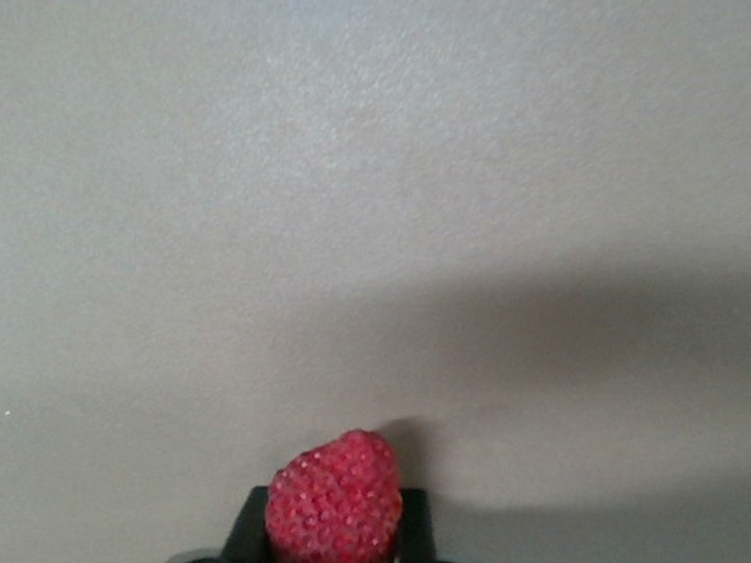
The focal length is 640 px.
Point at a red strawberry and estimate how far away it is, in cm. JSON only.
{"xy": [334, 531], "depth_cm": 13.0}
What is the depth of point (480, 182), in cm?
14.2
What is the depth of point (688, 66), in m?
0.131
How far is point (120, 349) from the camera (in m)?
0.166
